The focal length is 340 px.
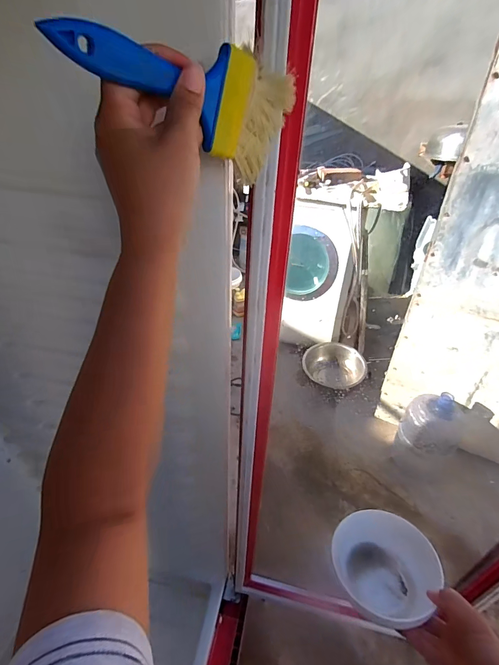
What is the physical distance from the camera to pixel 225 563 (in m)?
0.961

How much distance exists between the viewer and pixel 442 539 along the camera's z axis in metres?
1.371

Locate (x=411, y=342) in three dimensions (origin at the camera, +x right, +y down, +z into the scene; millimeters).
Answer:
(727, 44, 1526)

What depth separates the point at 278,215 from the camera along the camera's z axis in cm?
34.1

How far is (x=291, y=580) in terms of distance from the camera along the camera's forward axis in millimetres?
1483

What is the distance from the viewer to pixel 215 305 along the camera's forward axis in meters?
0.443

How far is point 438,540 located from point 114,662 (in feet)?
5.258

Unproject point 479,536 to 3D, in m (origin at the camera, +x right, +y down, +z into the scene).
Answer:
(1.036, 0.923, 1.539)

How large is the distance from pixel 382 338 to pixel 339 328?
0.716m

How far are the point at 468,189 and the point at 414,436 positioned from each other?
0.998 m

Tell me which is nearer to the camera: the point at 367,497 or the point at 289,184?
the point at 289,184

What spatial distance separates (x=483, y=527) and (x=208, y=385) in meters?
1.711

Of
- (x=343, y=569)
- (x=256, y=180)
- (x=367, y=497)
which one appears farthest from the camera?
(x=367, y=497)

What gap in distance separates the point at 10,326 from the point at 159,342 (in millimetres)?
433

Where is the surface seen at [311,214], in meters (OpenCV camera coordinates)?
(0.347, -0.660, 1.912)

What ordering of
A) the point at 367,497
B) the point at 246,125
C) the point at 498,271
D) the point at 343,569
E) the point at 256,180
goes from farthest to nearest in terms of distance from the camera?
the point at 367,497
the point at 498,271
the point at 343,569
the point at 256,180
the point at 246,125

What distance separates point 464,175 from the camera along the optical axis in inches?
43.62

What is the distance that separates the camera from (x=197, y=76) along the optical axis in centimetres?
22.9

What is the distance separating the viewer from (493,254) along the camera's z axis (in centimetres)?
118.7

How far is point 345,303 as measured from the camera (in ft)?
6.576

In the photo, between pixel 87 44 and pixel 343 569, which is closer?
pixel 87 44

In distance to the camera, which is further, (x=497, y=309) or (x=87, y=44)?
(x=497, y=309)

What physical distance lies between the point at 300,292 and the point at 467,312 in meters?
0.866
